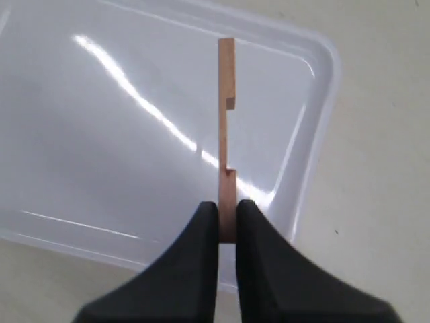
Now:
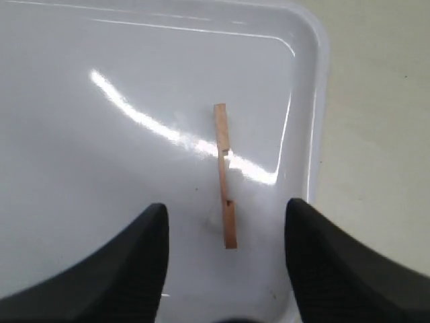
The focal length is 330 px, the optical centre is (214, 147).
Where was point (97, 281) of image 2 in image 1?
on the gripper
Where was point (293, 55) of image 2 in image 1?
[313, 76]
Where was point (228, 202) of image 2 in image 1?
moved
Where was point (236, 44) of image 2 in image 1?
[268, 59]
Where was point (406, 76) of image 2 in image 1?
[396, 108]
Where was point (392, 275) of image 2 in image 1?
on the gripper
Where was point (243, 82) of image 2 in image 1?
[269, 91]
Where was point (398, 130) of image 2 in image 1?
[384, 150]
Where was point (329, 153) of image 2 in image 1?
[328, 160]
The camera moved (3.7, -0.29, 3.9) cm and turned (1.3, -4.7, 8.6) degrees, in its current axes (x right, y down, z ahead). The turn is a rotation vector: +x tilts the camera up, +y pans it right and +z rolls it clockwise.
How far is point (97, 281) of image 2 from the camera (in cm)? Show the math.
Match in image 1: it moves with the camera, so can't triangulate
Depth by eye ≈ 6.8 cm
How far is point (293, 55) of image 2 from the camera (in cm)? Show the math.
Match in image 1: (313, 76)
Lens distortion: small
Corrected for the turn = (313, 76) rotated by (-1.3, 4.7, -8.6) degrees = (331, 66)
Shift in x = 331 − 293 = 38 px
Pixels from centre = 331 − 214 = 117 px
Depth = (focal length × move right − pixels from centre × move ahead) / shift = (330 × 3.7 − 117 × 3.9) / 38 = (1221 − 456.3) / 38 = 764.7 / 38 = 20.1 cm
